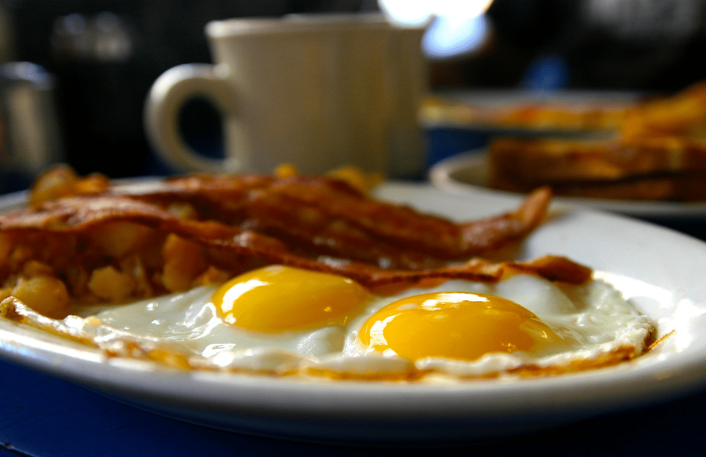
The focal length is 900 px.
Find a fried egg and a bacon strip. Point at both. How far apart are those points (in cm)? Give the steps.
Fried egg: at (381, 325), depth ≈ 22.3 cm
Bacon strip: at (344, 217), depth ≈ 28.0 cm
Gap across the image ≈ 2.9 cm
Depth gap = 28.0 - 22.3 = 5.7 cm
Straight-line distance = sqrt(gap across the image^2 + depth gap^2) = sqrt(2.9^2 + 5.7^2) = 6.4 cm
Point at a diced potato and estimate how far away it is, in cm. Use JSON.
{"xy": [65, 184], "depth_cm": 28.8}
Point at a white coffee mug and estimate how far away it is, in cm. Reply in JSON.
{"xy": [301, 97], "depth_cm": 39.2}
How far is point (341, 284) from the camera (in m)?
0.24
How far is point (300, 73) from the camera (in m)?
0.39
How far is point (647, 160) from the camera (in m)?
0.37
